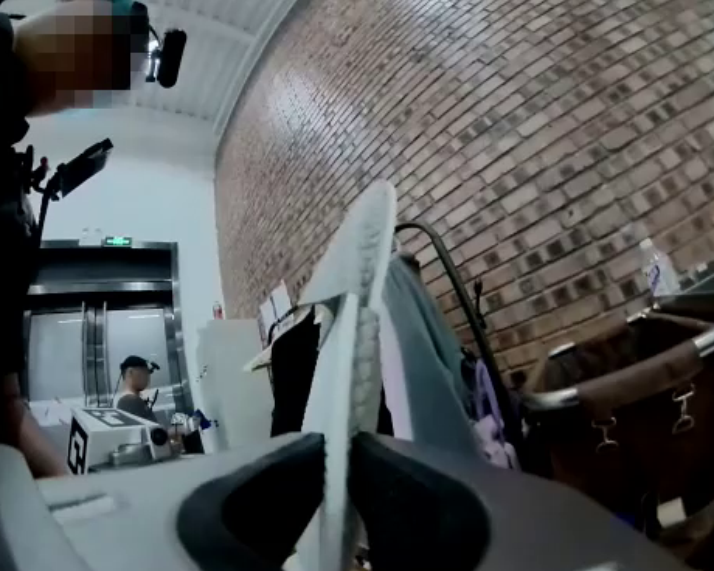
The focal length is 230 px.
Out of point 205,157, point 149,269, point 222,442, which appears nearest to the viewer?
point 222,442

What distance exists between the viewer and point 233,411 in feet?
4.47

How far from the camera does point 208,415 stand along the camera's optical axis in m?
1.57

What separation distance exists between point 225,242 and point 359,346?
3.01 meters

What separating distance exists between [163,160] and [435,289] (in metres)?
4.41

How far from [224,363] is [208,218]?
246.5cm

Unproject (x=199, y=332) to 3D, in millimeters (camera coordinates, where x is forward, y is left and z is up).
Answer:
(1737, 1356, -378)

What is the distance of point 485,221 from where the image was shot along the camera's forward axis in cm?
70.9

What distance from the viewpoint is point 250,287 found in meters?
1.99

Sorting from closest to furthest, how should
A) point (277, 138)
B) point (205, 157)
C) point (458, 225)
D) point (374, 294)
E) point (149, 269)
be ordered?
point (374, 294) → point (458, 225) → point (277, 138) → point (149, 269) → point (205, 157)

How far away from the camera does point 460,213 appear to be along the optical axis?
76.7 centimetres

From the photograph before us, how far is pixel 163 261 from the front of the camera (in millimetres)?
2397

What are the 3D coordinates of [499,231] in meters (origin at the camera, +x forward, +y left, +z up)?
(0.677, -0.438, 0.174)

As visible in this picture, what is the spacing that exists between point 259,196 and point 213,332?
4.027 feet

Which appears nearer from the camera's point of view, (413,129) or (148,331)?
(413,129)

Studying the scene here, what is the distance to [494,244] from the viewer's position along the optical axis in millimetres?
686

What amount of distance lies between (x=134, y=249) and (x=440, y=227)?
321.1 centimetres

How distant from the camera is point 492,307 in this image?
26.60 inches

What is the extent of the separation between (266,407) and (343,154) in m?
1.74

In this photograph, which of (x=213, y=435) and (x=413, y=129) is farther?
(x=213, y=435)

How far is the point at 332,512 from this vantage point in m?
0.08

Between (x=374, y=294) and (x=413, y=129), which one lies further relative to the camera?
(x=413, y=129)

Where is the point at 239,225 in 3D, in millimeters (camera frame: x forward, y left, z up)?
(2275, 1206, 651)
